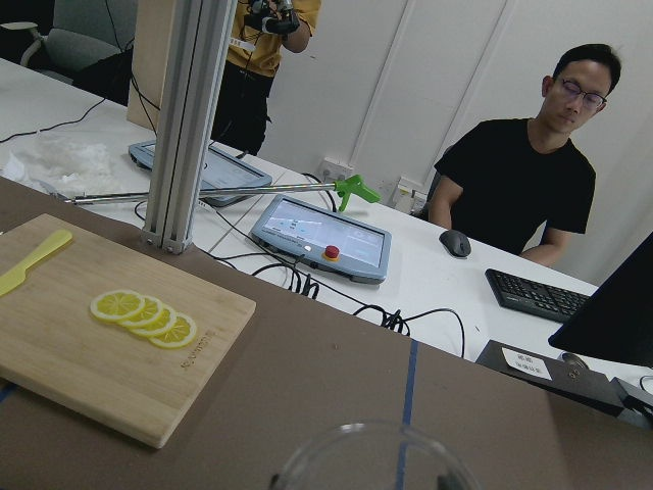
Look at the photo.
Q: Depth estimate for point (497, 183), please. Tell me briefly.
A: Around 62 inches.
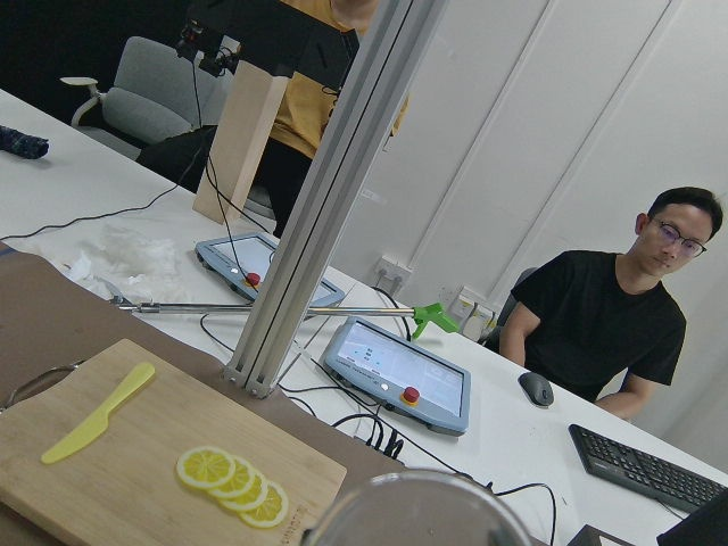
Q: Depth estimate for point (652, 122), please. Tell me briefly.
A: Around 86 inches.
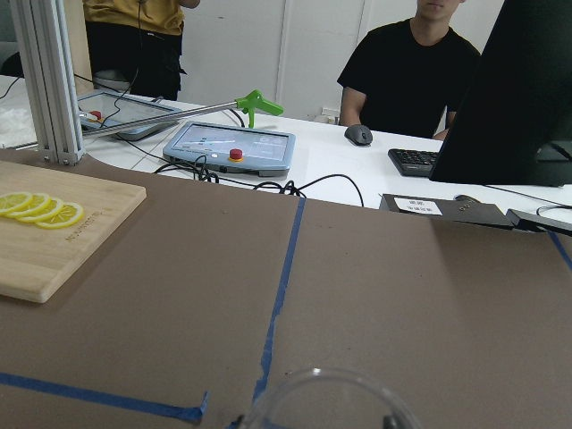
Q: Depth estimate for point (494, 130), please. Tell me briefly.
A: Around 26 inches.
